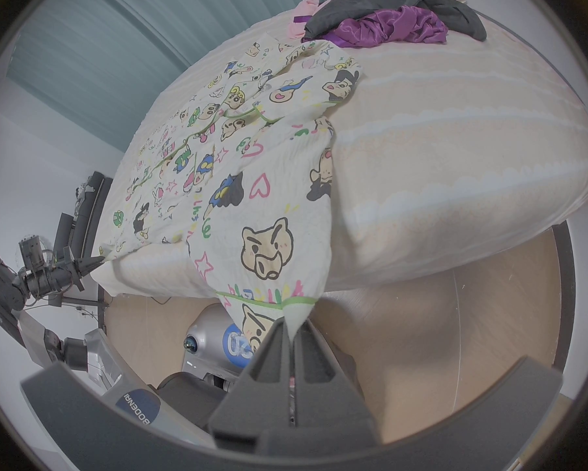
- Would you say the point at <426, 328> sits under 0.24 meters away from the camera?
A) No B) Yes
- A) No
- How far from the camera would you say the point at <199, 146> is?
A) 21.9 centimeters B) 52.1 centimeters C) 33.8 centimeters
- A) 21.9 centimeters
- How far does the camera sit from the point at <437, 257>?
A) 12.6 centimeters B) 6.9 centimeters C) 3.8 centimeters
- A) 12.6 centimeters
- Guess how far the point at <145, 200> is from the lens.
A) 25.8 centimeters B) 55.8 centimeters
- A) 25.8 centimeters
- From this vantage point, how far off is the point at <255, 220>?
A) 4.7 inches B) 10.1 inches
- A) 4.7 inches
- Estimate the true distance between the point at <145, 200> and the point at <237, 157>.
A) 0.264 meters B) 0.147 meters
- A) 0.264 meters
